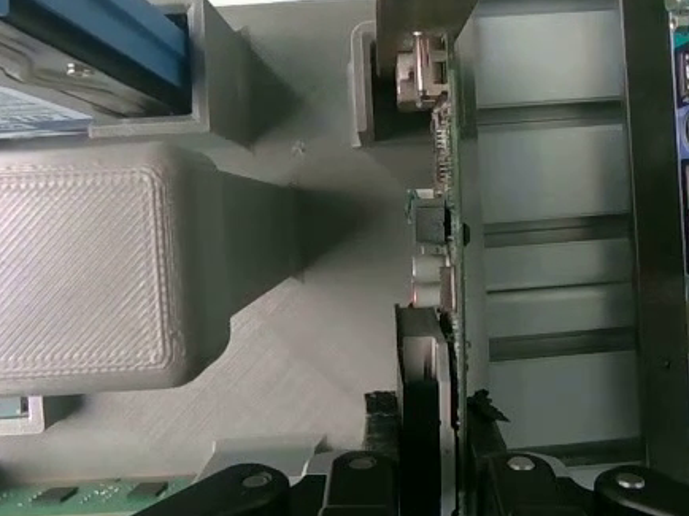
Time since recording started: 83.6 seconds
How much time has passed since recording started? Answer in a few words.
83.6 seconds
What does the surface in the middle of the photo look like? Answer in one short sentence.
It is a flat, plain grey surface.
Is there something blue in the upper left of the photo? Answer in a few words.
Yes, there is.
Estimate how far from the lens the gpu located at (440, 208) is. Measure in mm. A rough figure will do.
around 136 millimetres
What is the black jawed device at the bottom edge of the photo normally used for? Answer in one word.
Gripping
